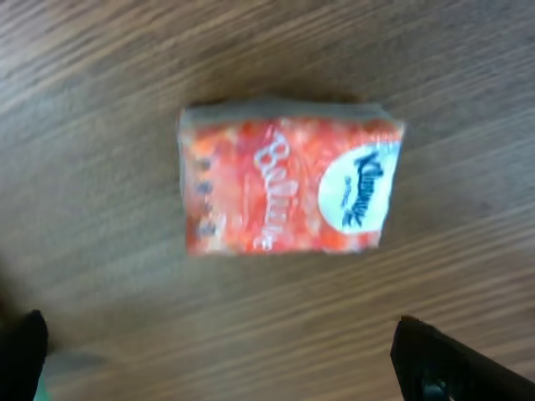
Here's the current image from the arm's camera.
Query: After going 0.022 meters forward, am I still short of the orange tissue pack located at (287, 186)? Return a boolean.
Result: True
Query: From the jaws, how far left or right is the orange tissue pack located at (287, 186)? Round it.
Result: Right: 0.02 meters
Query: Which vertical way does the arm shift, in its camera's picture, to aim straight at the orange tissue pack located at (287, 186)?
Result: Up
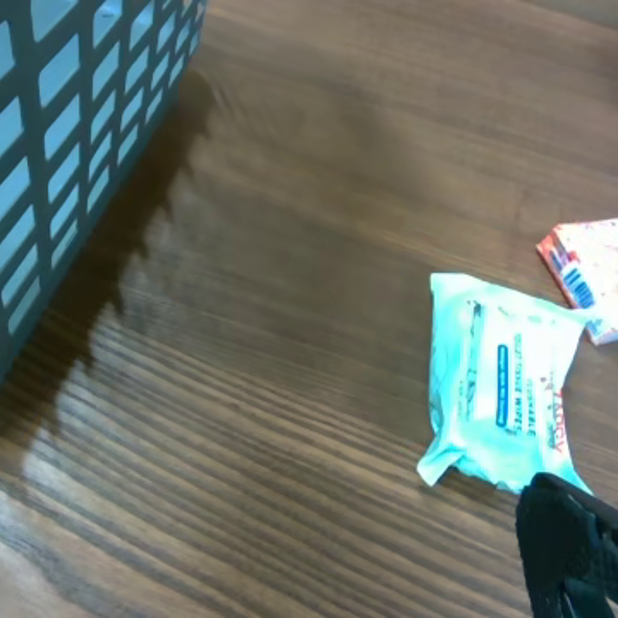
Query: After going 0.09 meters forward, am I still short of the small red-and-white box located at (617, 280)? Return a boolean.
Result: True
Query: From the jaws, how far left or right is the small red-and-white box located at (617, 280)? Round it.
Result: Right: 0.22 meters
